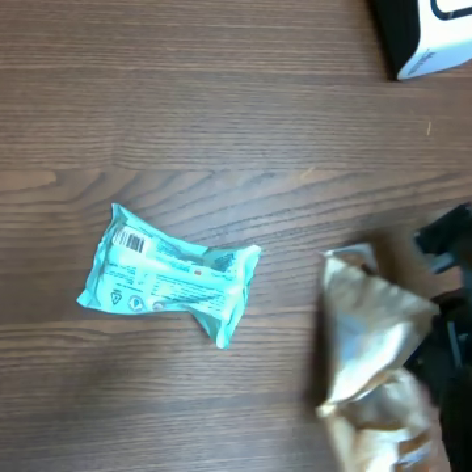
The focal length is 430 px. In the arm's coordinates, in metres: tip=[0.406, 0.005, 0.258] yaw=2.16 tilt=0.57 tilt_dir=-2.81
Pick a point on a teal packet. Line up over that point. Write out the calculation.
Teal packet: at (157, 274)
Going straight down, the gripper lands at: (159, 310)
Error right in the image ~ -0.002 m
Error up in the image ~ 0.026 m
Image right, in the arm's axes = (cos(yaw), sin(yaw)) = (cos(2.16), sin(2.16)) = (-0.556, 0.831)
Image up, in the arm's axes = (-sin(yaw), cos(yaw)) = (-0.831, -0.556)
Move = error right * image right + error up * image up = -0.002 * (-0.556, 0.831) + 0.026 * (-0.831, -0.556) = (-0.020, -0.016) m
Goal = tip + move = (0.406, 0.005) + (-0.020, -0.016) = (0.386, -0.011) m
Length of the move = sqrt((-0.020)**2 + (-0.016)**2) = 0.026 m
Lined up to begin with (within 0.02 m)? 0.026 >= 0.02, so no
